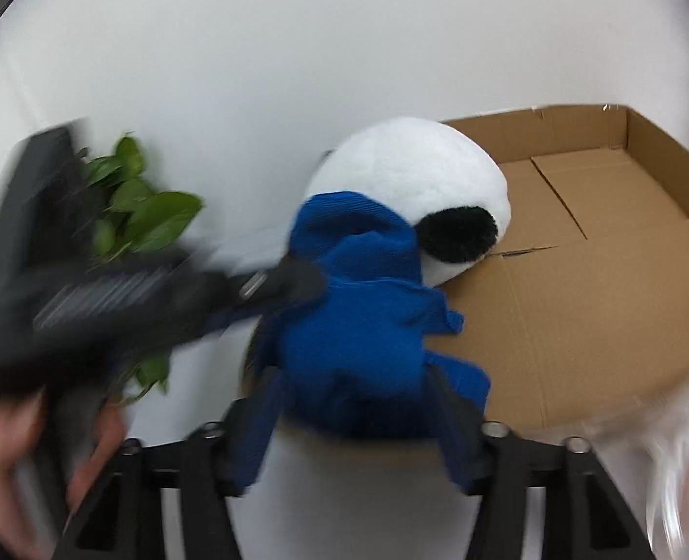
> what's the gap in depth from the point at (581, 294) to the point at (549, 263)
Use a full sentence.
The depth of the point at (549, 263) exceeds that of the point at (581, 294) by 3.3 centimetres.
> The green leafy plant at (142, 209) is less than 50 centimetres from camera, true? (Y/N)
Y
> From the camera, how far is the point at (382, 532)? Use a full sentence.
Along the camera's viewing axis, the point at (382, 532) is 14.0 centimetres out.
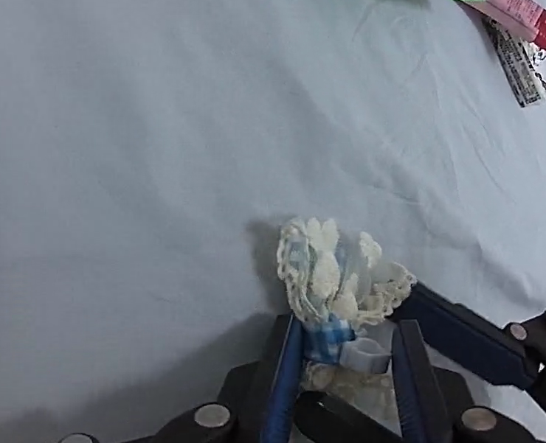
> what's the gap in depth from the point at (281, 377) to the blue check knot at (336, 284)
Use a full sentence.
The depth of the blue check knot at (336, 284) exceeds that of the point at (281, 377) by 3.1 centimetres.
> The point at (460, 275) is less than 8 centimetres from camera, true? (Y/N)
N
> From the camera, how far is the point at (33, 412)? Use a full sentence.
Along the camera's viewing axis, the point at (33, 412) is 8.5 centimetres out.
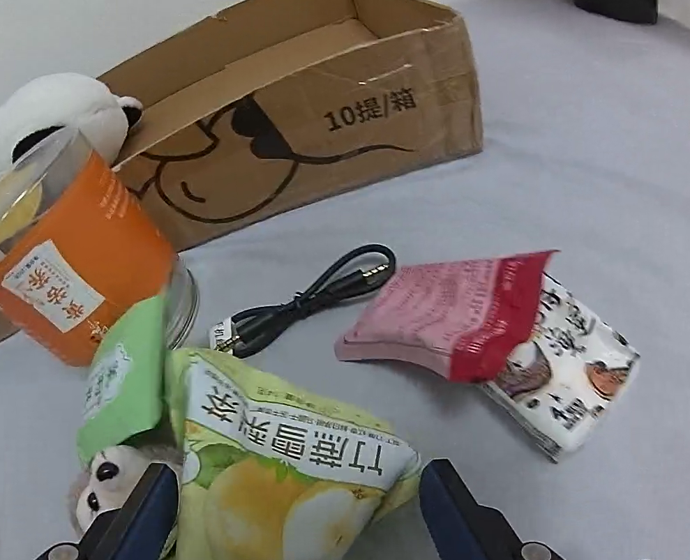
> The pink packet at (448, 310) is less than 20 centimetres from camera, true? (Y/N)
Y
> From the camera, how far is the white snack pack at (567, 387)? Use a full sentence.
Along the camera's viewing axis, the white snack pack at (567, 387) is 12.0 centimetres out.
